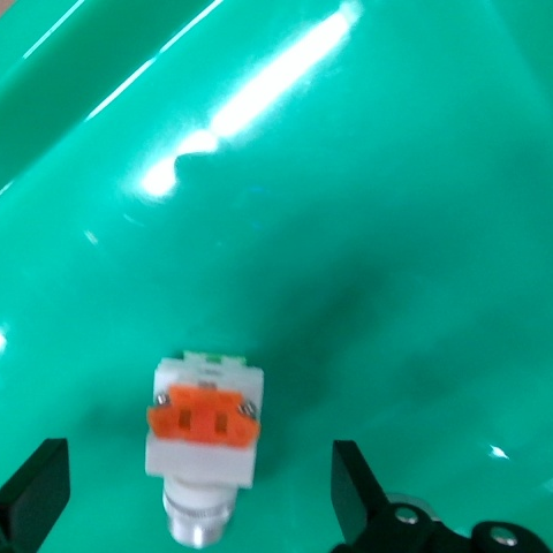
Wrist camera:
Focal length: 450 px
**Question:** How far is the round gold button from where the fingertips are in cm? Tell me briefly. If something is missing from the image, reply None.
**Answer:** None

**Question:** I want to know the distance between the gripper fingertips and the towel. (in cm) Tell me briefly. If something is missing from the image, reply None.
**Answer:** None

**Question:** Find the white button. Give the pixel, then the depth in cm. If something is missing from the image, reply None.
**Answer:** 202,432, 14.0 cm

